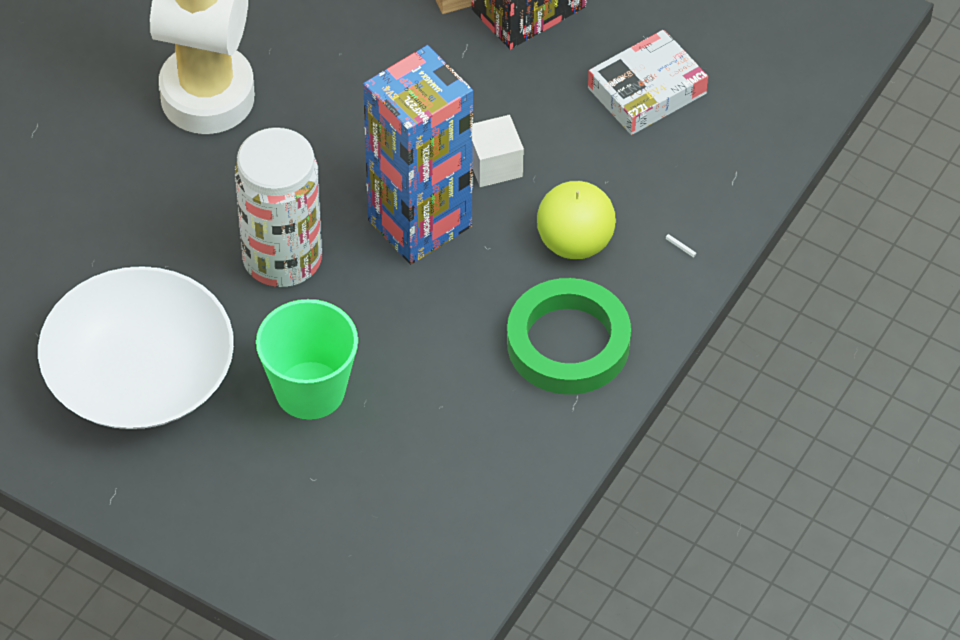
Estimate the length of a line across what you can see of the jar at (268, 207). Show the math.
True size ≈ 7.1 cm
Edges: (238, 209), (318, 205)
Apparent size = √((318 − 238)² + (209 − 205)²) = 80 px
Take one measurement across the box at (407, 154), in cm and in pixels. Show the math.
True size ≈ 9.5 cm
Edges: (366, 156), (472, 153)
Apparent size = √((472 − 366)² + (156 − 153)²) = 106 px
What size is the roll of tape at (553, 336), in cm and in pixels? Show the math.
True size ≈ 10.9 cm
Edges: (507, 336), (629, 336)
Apparent size = 629 − 507 = 122 px
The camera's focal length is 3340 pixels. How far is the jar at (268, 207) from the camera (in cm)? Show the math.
Depth = focal length × true size / apparent size = 3340 × 7.1 / 80 = 296.4 cm
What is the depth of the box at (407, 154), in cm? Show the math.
Depth = focal length × true size / apparent size = 3340 × 9.5 / 106 = 299.3 cm
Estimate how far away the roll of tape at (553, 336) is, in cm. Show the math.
Depth = focal length × true size / apparent size = 3340 × 10.9 / 122 = 298.4 cm
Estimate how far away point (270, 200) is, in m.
2.915
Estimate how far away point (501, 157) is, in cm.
306.5
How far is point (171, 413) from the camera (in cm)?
292.8
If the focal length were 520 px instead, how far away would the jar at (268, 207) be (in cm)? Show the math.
Depth = focal length × true size / apparent size = 520 × 7.1 / 80 = 46.1 cm
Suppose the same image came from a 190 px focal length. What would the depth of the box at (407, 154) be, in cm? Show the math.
Depth = focal length × true size / apparent size = 190 × 9.5 / 106 = 17.0 cm
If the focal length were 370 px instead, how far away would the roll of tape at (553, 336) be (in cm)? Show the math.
Depth = focal length × true size / apparent size = 370 × 10.9 / 122 = 33.1 cm
